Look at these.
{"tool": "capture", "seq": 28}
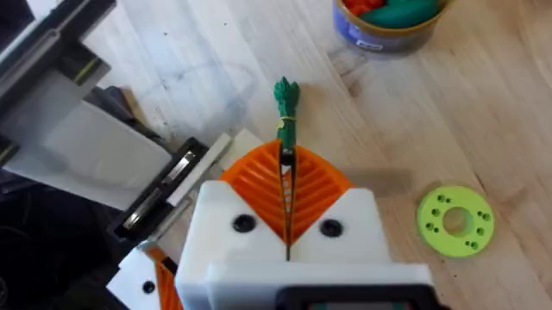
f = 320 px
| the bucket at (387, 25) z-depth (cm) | 36.3 |
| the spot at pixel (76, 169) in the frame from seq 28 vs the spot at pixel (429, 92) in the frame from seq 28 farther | spot at pixel (429, 92) in the frame from seq 28 |
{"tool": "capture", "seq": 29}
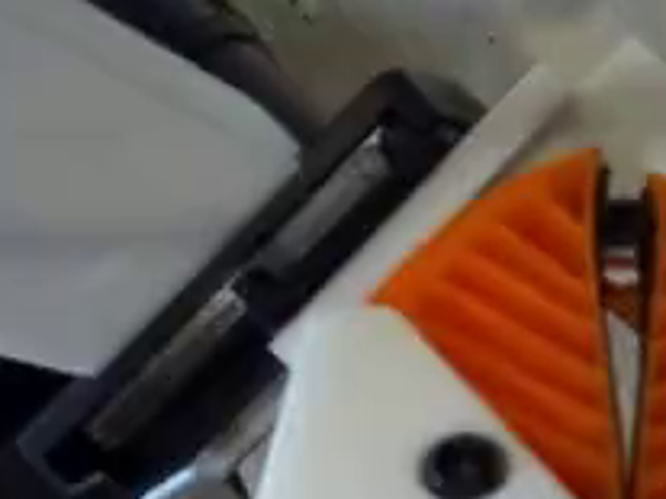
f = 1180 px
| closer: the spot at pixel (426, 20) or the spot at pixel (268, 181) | spot at pixel (268, 181) |
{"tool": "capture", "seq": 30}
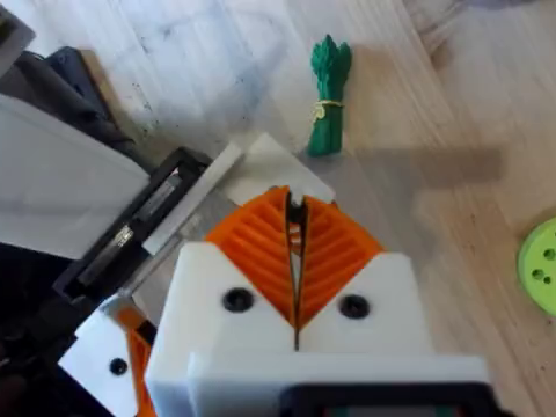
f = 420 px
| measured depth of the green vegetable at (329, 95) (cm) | 36.4 |
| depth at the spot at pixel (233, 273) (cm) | 13.5 |
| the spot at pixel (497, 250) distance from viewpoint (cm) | 37.3 |
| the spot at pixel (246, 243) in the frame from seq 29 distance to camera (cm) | 22.0 |
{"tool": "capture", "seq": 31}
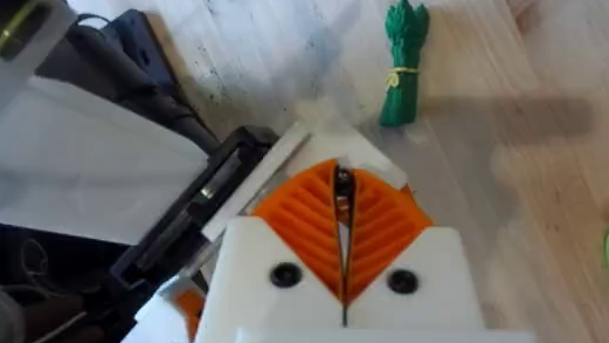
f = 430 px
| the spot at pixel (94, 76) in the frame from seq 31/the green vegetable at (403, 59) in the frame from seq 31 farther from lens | green vegetable at (403, 59) in the frame from seq 31 |
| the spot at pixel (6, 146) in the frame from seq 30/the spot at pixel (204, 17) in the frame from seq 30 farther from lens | spot at pixel (204, 17) in the frame from seq 30 |
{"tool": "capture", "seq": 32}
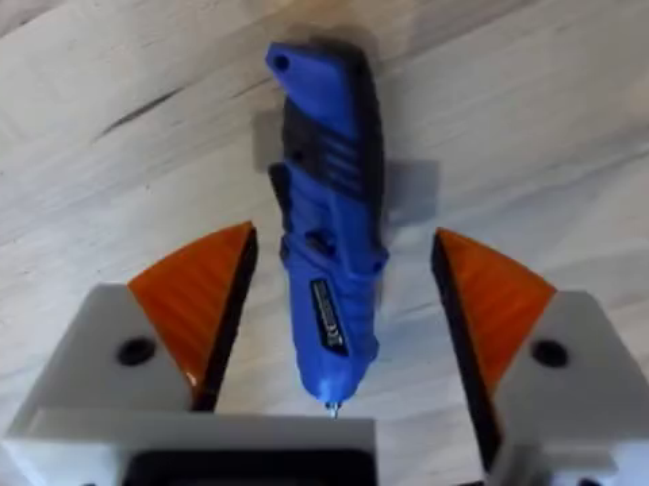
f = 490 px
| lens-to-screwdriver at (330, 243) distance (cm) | 25.0 |
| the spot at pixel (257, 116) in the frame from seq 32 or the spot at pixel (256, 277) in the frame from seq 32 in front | spot at pixel (257, 116) in the frame from seq 32 |
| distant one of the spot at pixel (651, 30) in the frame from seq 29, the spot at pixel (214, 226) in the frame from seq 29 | spot at pixel (651, 30) in the frame from seq 29 |
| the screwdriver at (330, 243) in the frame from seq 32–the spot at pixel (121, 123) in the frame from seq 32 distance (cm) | 13.4 |
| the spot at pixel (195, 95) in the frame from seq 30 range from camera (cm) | 40.5 |
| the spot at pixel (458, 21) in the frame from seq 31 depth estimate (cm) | 34.5 |
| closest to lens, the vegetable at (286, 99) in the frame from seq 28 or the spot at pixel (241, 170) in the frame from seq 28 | spot at pixel (241, 170) in the frame from seq 28 |
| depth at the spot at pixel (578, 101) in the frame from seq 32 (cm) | 24.6 |
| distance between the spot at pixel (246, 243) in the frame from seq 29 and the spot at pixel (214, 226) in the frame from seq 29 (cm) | 0.6 |
